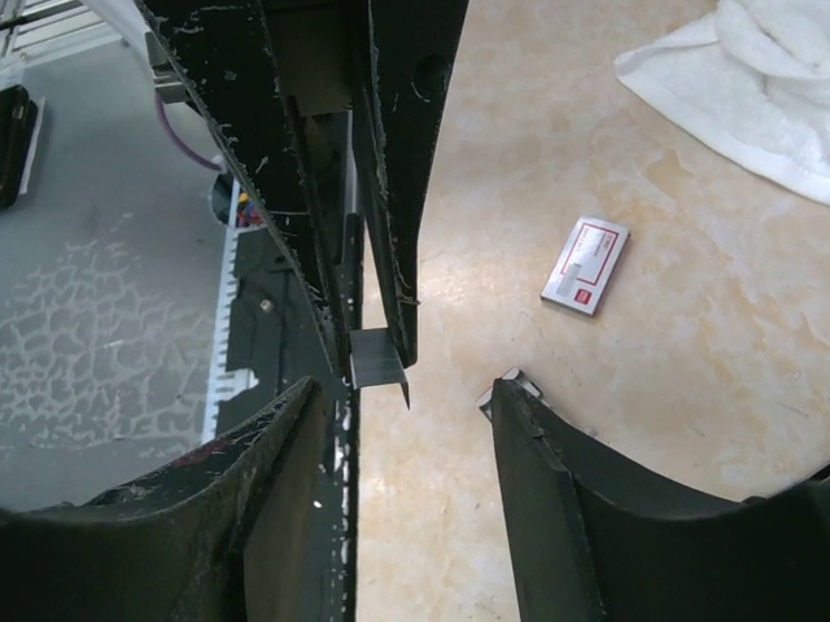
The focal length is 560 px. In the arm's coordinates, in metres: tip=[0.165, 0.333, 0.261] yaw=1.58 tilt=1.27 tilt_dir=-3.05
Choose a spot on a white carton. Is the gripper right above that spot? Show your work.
White carton: pixel (575, 288)
Going straight down, the gripper lands at: (409, 391)
Offset right in the image ≈ 0.052 m
Offset up in the image ≈ 0.129 m
Image right, in the arm's axes = (cos(yaw), sin(yaw)) = (cos(1.58), sin(1.58)) = (-0.009, 1.000)
Image up, in the arm's axes = (-sin(yaw), cos(yaw)) = (-1.000, -0.009)
Move = offset right × image right + offset up × image up = 0.052 × (-0.009, 1.000) + 0.129 × (-1.000, -0.009) = (-0.129, 0.051) m
Goal = tip + move = (0.165, 0.333) + (-0.129, 0.051) = (0.036, 0.384) m
Length of the move = √((-0.129)² + 0.051²) = 0.139 m
Lined up (within 0.02 m)? 0.139 ≥ 0.02, so no
